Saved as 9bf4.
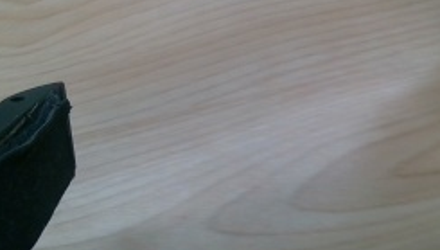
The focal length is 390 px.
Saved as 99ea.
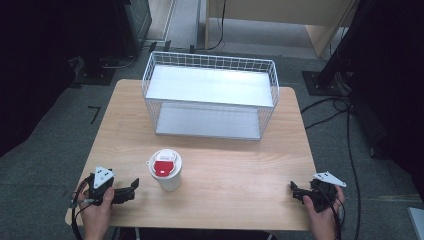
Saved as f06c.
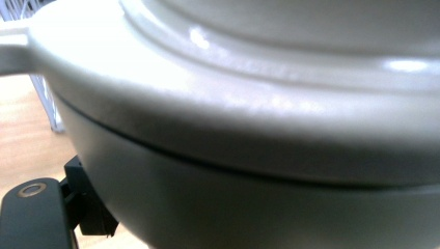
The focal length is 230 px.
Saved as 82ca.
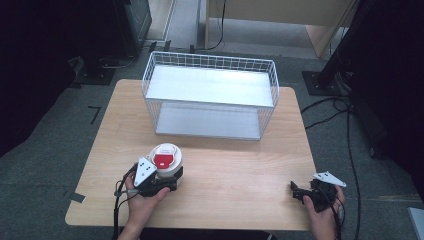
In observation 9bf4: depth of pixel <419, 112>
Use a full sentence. The distance from the camera to pixel <419, 112> comes out to 6.3 inches.
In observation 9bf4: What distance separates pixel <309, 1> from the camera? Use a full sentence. Pixel <309, 1> sits 7.4 inches from the camera.
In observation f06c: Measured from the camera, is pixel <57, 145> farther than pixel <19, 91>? no
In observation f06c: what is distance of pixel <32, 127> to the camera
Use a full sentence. The range from the camera to pixel <32, 127> is 8.7 inches.
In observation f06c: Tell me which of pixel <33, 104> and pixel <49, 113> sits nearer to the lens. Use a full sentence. Of pixel <33, 104> and pixel <49, 113>, the camera is closer to pixel <49, 113>.
